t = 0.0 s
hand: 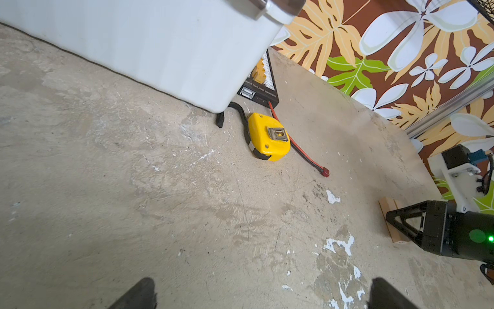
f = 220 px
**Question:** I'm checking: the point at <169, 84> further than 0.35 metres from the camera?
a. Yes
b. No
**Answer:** b

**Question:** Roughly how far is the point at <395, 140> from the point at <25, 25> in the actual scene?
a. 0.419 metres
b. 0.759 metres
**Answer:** b

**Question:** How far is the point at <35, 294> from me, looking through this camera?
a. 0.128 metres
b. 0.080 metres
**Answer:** a

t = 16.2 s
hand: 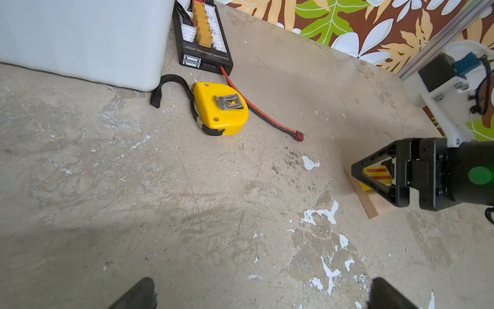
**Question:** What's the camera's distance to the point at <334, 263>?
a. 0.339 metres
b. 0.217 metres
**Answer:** b

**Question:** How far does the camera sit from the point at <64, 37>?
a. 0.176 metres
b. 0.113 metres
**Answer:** a

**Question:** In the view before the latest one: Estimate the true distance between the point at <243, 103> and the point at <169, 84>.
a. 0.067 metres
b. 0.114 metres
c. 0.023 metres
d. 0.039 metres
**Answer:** b

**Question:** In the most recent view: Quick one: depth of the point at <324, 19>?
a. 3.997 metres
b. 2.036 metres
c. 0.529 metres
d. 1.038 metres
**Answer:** c

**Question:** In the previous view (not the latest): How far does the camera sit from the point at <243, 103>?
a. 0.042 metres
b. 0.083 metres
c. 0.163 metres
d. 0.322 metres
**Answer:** d

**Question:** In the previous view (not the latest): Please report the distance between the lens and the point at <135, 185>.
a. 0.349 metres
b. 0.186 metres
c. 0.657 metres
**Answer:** b

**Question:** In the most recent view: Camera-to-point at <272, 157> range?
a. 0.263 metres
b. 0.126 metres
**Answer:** a

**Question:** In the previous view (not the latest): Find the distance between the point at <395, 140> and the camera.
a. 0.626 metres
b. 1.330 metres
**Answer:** a

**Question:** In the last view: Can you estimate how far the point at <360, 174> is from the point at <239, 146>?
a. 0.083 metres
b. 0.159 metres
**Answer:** b

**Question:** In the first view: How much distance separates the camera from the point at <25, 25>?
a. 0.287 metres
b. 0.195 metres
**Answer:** b

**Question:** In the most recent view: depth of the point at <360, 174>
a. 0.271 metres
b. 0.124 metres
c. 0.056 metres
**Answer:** a

